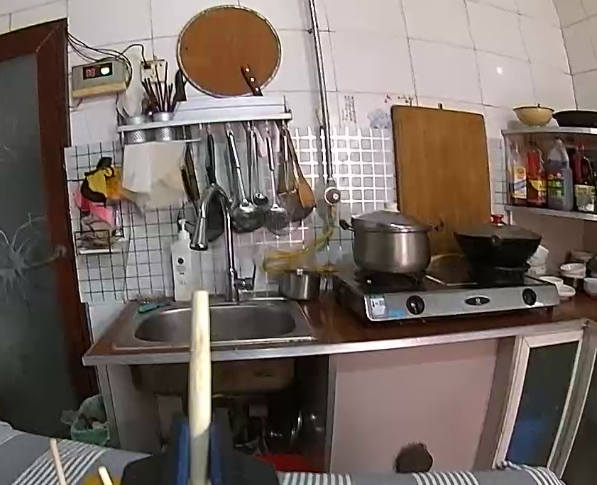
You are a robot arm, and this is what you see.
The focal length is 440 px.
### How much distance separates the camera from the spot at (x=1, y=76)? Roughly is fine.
134 cm.

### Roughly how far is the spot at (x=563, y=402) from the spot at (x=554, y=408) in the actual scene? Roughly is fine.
4 cm.

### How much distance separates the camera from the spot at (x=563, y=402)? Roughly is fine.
122 cm.

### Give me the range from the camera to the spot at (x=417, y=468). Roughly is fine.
119 cm.

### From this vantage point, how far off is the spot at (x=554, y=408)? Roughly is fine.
122 cm.

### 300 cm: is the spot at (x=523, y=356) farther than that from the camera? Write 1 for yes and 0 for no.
0

